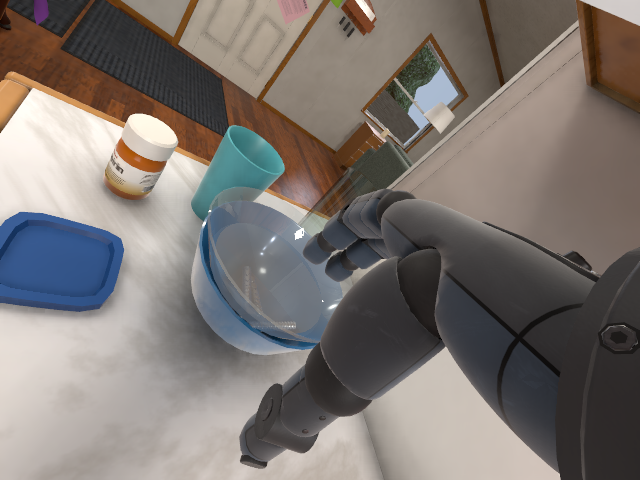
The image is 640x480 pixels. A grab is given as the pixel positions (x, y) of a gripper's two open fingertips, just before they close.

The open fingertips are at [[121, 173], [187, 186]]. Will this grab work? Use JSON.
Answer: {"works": false, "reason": "slips"}

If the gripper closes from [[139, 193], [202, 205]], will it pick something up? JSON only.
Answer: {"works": false, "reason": "misses"}

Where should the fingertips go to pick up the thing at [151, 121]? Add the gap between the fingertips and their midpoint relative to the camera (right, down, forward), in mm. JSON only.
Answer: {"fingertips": [[101, 136], [176, 173]], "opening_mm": 62, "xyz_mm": [-162, -76, 258]}

